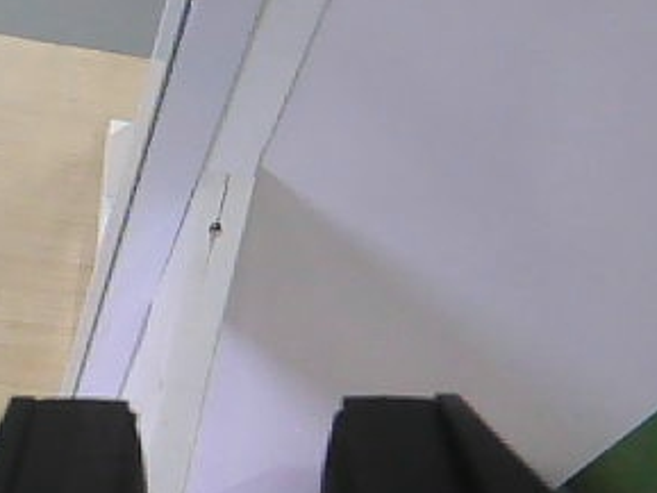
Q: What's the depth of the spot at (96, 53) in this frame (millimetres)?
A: 1389
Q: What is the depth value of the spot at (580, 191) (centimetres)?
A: 65.1
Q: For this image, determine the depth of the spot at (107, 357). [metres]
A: 0.781
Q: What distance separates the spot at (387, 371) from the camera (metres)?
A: 0.822
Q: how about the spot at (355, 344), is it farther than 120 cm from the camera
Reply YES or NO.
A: NO
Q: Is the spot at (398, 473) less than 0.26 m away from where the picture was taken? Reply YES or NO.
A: YES
